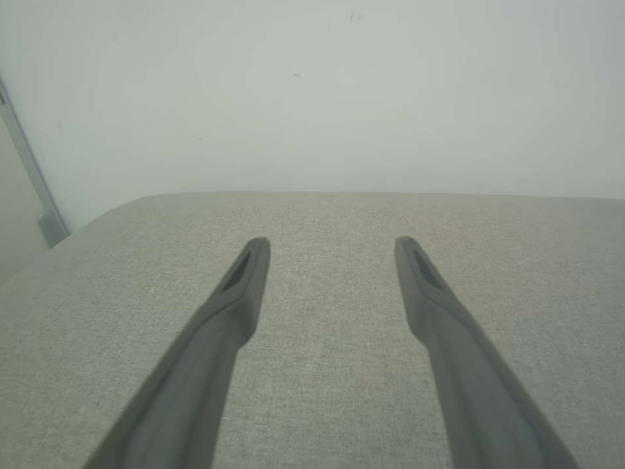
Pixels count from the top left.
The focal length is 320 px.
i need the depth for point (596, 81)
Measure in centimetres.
50.0 cm

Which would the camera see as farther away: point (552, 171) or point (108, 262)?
point (552, 171)

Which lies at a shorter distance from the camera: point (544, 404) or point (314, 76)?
point (544, 404)

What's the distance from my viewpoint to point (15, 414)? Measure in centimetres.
22.4 cm

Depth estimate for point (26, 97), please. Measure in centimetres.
68.4 cm

